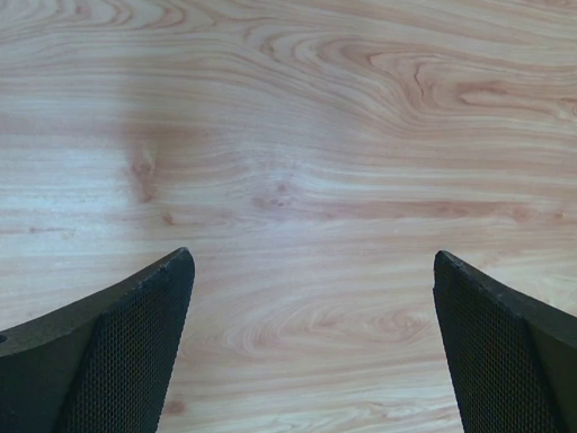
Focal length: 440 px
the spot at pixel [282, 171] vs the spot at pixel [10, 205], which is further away The spot at pixel [282, 171], it's more distant.
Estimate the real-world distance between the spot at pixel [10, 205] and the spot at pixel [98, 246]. I'd say 52 mm.
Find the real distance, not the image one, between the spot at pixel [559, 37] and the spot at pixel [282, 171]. Just about 261 mm.
